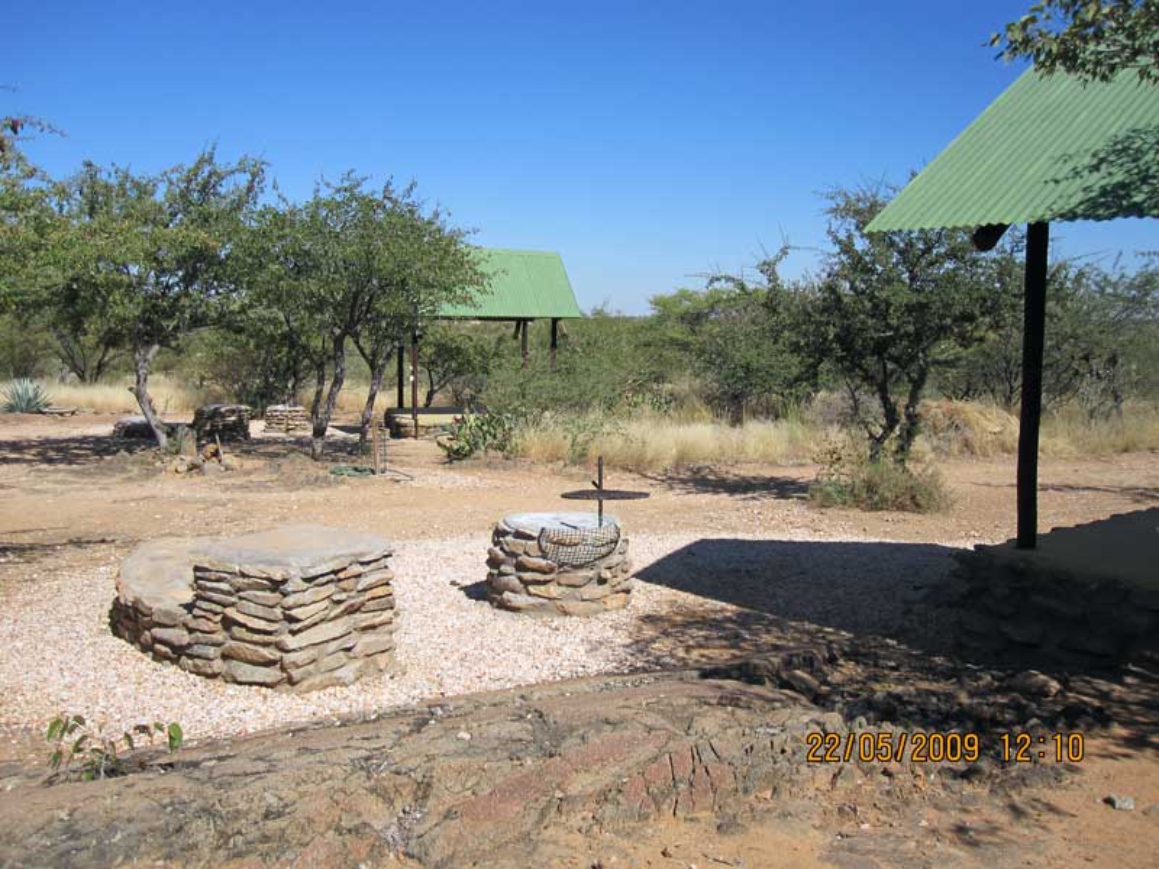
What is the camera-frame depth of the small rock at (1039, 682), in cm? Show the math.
Edges: (1011, 679), (1062, 690)
Actual span across the line of sight ≈ 28.6 cm
Span in the image = √((1062 − 1011)² + (690 − 679)²) = 52 px
Focal length ≈ 980 px
Distance from the camera = focal length × actual span ÷ span in the image = 980 × 28.6 ÷ 52 = 539.0 cm
